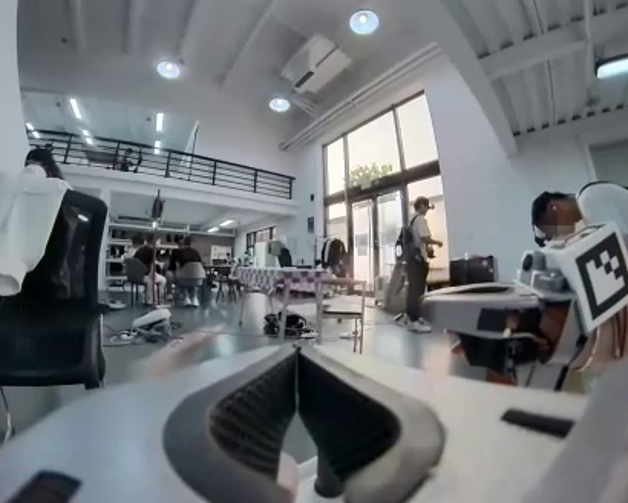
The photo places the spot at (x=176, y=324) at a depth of 2.52 meters.
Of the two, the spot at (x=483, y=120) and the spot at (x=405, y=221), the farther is the spot at (x=405, y=221).
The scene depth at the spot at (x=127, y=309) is 2.76 meters.
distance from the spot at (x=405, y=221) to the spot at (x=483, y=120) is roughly 2.30 meters
